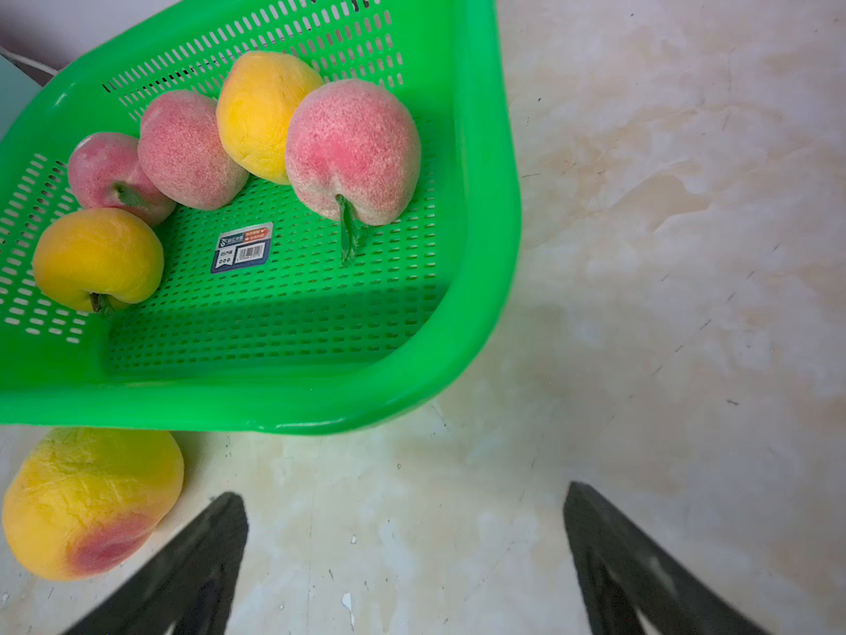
Tell the distance of the fingers tips to the small label at <242, 247>. I estimate 0.247 metres.
Exercise: find the lateral displacement from the fingertips to the green basket at <237, 403>. Maybe 0.060 metres left.
How far does the hand have to reach forward to get level with the end yellow peach at <97, 257>? Still 0.178 metres.
The green basket at <237, 403>: still ahead of the fingertips after they advance 0.015 metres in the direction they face? Yes.
